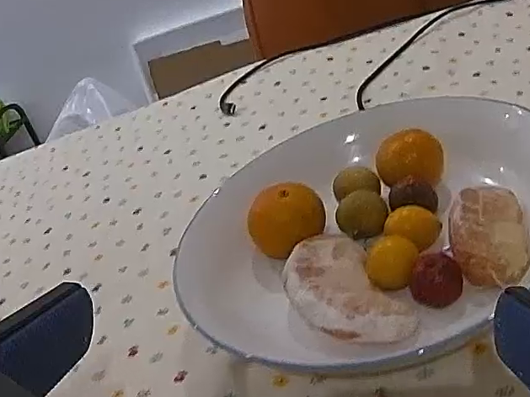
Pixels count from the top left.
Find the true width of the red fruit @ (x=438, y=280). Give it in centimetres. 2.4
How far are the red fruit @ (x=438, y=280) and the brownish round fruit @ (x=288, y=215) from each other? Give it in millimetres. 93
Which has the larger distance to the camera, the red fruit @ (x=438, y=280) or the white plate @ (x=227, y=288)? white plate
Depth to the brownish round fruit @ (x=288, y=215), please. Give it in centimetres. 32.5
